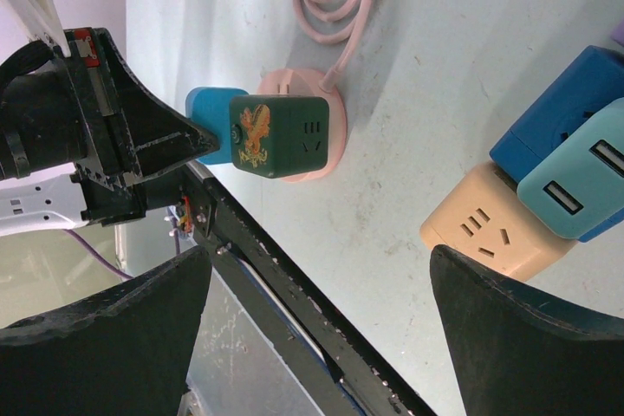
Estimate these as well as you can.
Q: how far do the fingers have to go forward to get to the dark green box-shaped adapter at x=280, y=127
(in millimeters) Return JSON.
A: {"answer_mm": 125}
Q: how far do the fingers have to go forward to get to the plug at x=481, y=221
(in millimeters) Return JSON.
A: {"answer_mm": 31}
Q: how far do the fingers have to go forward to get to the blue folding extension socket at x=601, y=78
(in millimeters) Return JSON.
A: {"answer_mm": 53}
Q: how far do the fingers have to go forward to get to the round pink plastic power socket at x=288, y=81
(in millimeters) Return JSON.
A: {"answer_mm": 204}
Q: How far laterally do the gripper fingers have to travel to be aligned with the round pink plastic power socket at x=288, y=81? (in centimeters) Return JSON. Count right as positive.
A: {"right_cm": -2.7}
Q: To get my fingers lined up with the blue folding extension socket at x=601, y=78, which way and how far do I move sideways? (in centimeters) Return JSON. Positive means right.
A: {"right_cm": 11.4}
